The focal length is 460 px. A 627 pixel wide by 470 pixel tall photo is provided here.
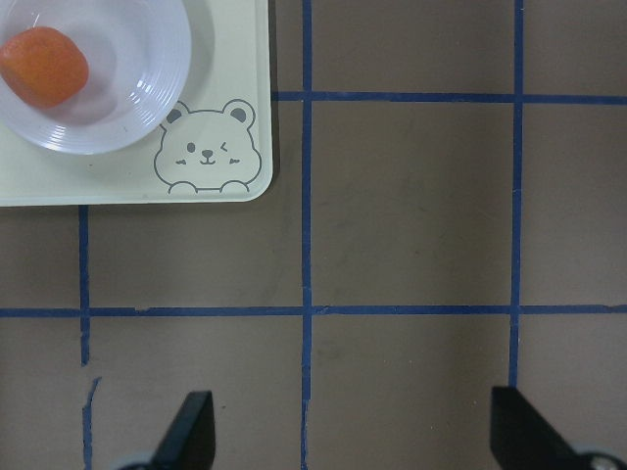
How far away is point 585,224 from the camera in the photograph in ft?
1.714

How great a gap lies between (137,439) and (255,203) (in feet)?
0.976

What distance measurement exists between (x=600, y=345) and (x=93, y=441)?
0.591 m

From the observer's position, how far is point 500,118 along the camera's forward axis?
51.3 cm

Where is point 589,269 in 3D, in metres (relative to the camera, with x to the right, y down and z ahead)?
(0.316, 0.040, 0.525)

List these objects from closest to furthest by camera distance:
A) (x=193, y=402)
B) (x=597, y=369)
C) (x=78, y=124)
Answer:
(x=193, y=402), (x=78, y=124), (x=597, y=369)

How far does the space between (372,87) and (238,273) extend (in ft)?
0.839

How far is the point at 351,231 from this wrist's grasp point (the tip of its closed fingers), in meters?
0.360

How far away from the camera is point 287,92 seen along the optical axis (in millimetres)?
502

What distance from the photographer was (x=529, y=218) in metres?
0.520

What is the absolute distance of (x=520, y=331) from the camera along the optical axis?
52.7cm

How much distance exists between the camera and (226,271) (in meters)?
0.510

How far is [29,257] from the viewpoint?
1.638ft

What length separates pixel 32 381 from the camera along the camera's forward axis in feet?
1.652

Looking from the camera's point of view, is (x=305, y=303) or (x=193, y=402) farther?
(x=305, y=303)

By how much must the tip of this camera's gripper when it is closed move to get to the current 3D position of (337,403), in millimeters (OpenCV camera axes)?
(13, 136, 363)

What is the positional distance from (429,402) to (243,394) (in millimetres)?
214

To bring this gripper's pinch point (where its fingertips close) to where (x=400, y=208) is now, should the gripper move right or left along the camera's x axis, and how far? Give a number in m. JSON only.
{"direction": "right", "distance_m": 0.084}

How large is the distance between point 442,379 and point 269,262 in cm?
24.0

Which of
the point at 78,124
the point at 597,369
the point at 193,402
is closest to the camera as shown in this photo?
the point at 193,402

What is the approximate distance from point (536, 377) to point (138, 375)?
456mm

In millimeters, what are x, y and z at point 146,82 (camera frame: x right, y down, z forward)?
(-184, -166, 495)

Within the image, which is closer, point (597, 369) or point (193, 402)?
point (193, 402)

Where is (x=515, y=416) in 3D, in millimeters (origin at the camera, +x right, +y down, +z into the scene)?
(56, 51, 127)

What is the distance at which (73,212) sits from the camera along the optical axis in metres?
0.500

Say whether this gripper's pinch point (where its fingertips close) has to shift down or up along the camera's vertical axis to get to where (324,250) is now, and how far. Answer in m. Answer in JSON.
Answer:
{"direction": "up", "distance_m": 0.041}
